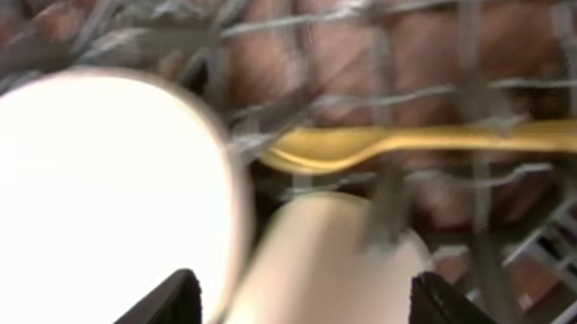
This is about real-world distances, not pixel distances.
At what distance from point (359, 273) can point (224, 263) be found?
1.91 inches

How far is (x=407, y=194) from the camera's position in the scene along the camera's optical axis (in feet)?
0.763

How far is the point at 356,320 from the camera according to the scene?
0.169 metres

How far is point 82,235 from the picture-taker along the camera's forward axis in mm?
159

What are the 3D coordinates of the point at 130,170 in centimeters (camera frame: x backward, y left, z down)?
(-16.8, 5.4, 0.3)

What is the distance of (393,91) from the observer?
0.737ft

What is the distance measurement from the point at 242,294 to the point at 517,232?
0.129 m

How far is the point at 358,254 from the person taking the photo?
18.5 cm

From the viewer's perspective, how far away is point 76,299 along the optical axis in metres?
0.156

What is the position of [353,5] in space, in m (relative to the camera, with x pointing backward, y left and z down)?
(-0.217, -0.030, -0.072)

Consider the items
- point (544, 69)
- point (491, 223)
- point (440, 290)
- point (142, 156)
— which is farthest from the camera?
point (491, 223)

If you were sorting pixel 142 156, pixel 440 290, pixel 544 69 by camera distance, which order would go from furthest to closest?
pixel 544 69 → pixel 142 156 → pixel 440 290

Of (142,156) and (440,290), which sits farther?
(142,156)

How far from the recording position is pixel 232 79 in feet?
0.782

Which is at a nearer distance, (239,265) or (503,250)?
(239,265)

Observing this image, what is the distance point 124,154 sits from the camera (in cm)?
17.0

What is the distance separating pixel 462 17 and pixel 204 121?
0.122 m

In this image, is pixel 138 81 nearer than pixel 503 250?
Yes

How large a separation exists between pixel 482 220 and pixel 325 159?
8.0cm

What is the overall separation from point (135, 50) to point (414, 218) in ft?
0.517

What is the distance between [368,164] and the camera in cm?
22.1

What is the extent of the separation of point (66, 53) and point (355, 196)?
155 millimetres

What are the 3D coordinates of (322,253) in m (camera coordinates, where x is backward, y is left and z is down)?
(-0.185, -0.013, 0.034)
